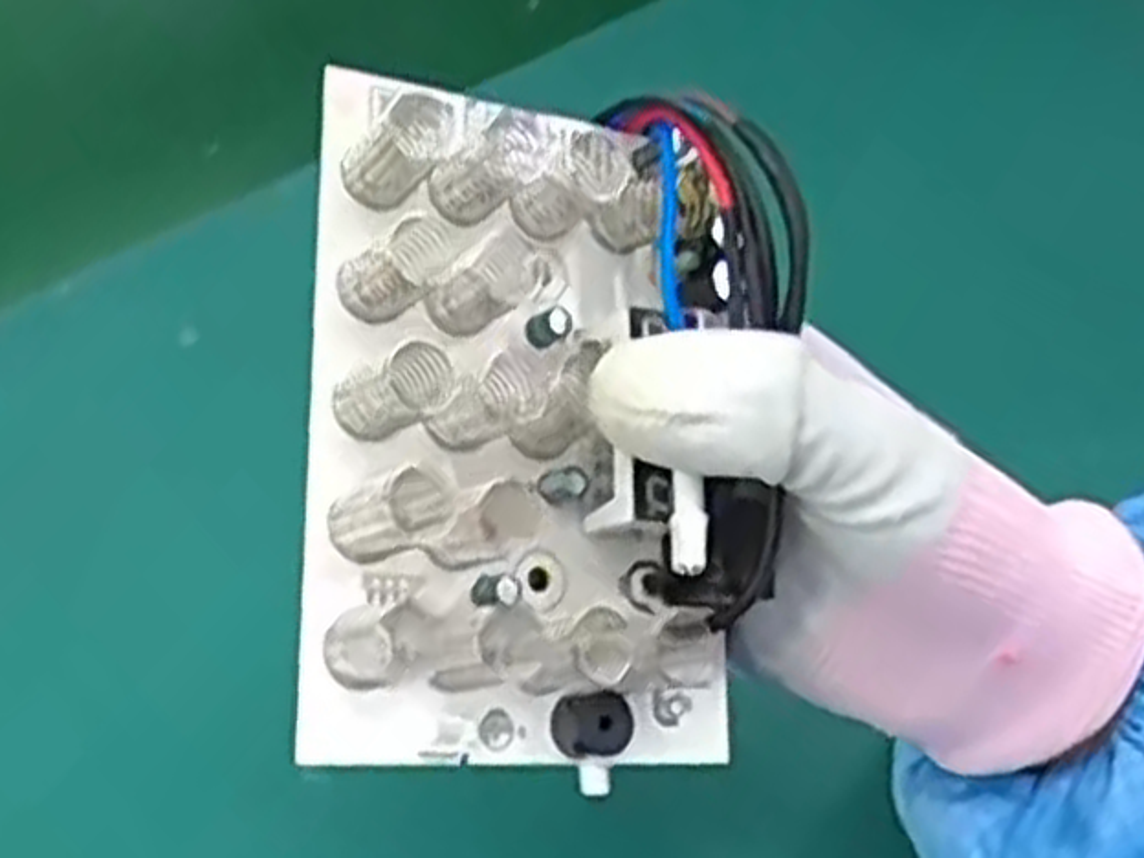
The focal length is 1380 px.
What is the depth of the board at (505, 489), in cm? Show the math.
Opposite edges: (587, 119), (587, 799)
True size ≈ 12.5 cm
Size in the image = 799 - 119 = 680 px
Depth = focal length · true size / size in the image = 1380 · 12.5 / 680 = 25.4 cm
